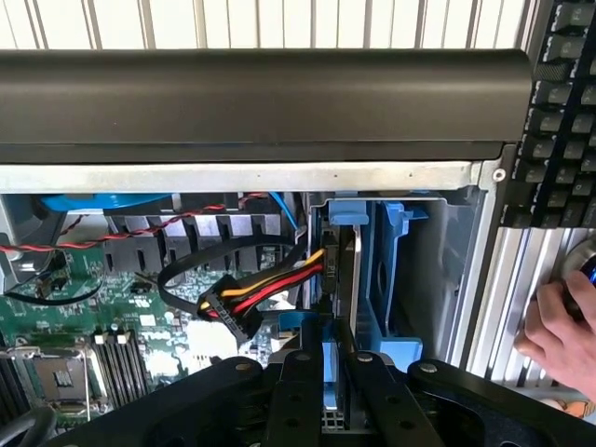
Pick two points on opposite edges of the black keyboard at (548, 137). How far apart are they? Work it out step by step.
Actual size ≈ 15.2 cm
Endpoints: (548, 19), (548, 227)
Size in the image = 227 - 19 = 208 px
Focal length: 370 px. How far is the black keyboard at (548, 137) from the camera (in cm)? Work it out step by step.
Distance from the camera = focal length × actual size / size in the image = 370 × 15.2 / 208 = 27.0 cm
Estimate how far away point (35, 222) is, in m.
0.166
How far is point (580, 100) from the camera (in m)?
0.254
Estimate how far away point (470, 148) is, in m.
0.133
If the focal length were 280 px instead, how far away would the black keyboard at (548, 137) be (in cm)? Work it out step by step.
Distance from the camera = focal length × actual size / size in the image = 280 × 15.2 / 208 = 20.5 cm
